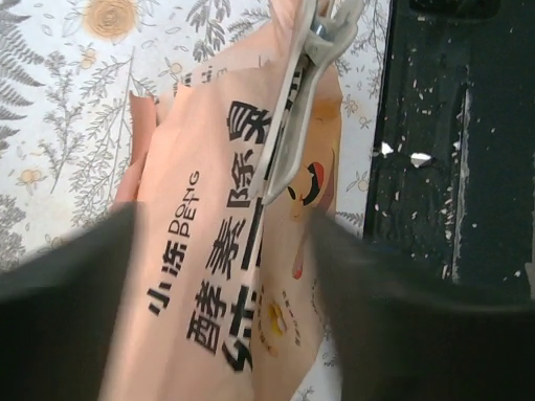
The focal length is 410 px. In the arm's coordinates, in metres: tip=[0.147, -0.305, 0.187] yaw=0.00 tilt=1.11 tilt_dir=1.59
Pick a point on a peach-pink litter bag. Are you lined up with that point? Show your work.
Peach-pink litter bag: at (219, 334)
Going straight down, the gripper lands at: (223, 217)
Error right in the picture ≈ -0.001 m
Error up in the picture ≈ -0.041 m
Picture right, in the arm's axes = (cos(yaw), sin(yaw)) = (cos(0.00), sin(0.00)) = (1.000, 0.000)
Picture up, in the arm's axes = (-sin(yaw), cos(yaw)) = (0.000, 1.000)
Move = error right · picture right + error up · picture up = -0.001 · (1.000, 0.000) + (-0.041) · (0.000, 1.000) = (-0.001, -0.041) m
New position = tip + move = (0.147, -0.305) + (-0.001, -0.041) = (0.146, -0.346) m
Distance to move = √((-0.001)² + (-0.041)²) = 0.041 m
Lined up (within 0.02 m)? 0.041 ≥ 0.02, so no
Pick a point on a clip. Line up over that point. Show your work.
Clip: at (319, 40)
Going straight down, the gripper lands at: (223, 217)
Error right in the picture ≈ 0.038 m
Error up in the picture ≈ 0.067 m
Picture right, in the arm's axes = (cos(yaw), sin(yaw)) = (cos(0.00), sin(0.00)) = (1.000, 0.000)
Picture up, in the arm's axes = (-sin(yaw), cos(yaw)) = (0.000, 1.000)
Move = error right · picture right + error up · picture up = 0.038 · (1.000, 0.000) + 0.067 · (0.000, 1.000) = (0.038, 0.067) m
New position = tip + move = (0.147, -0.305) + (0.038, 0.067) = (0.185, -0.238) m
Distance to move = √(0.038² + 0.067²) = 0.077 m
Lined up before moving (within 0.02 m)? 0.077 ≥ 0.02, so no
